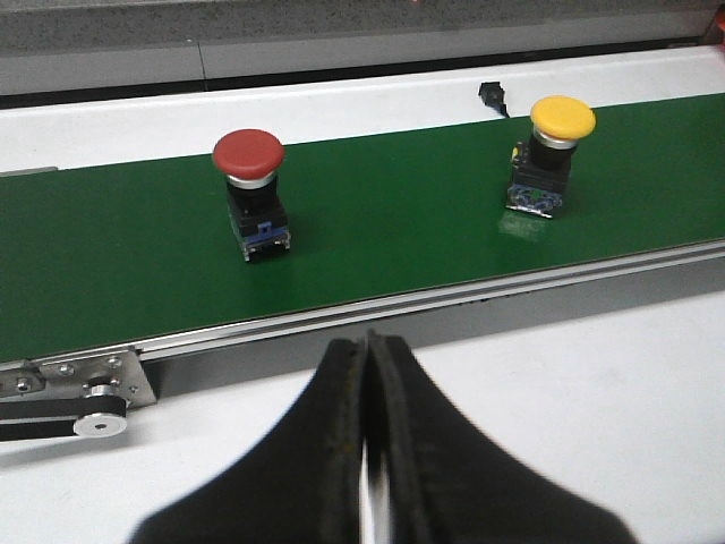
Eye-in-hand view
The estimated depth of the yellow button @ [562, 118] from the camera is 334 mm.
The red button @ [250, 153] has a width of 37 mm.
